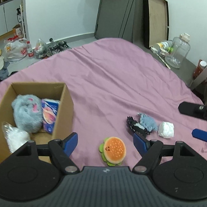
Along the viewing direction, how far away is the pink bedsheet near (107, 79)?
It's roughly 373 mm from the lens.

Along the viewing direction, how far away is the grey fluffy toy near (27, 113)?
It's roughly 208 mm from the lens.

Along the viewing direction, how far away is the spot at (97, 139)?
It's roughly 257 mm from the lens.

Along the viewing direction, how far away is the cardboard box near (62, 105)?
It's roughly 202 mm from the lens.

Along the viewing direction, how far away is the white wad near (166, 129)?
It's roughly 266 mm from the lens.

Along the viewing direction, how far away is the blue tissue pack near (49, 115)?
It's roughly 217 mm from the lens.

